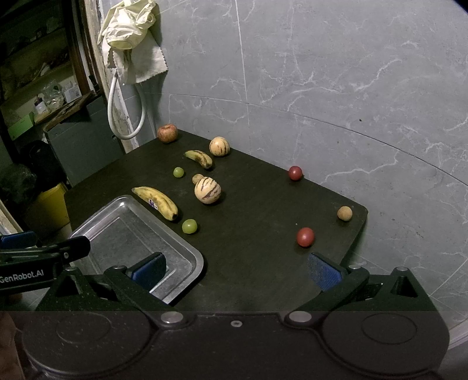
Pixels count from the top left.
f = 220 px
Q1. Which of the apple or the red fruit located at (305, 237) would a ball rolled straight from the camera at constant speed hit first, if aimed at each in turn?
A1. the red fruit

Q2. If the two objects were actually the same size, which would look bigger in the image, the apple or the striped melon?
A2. the striped melon

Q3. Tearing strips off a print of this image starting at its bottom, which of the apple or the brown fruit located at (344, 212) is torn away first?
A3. the brown fruit

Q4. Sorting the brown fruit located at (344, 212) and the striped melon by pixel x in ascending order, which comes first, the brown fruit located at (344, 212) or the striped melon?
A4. the striped melon

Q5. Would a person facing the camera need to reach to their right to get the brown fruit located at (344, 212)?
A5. no

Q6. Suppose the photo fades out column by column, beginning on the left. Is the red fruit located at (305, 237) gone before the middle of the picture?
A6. no

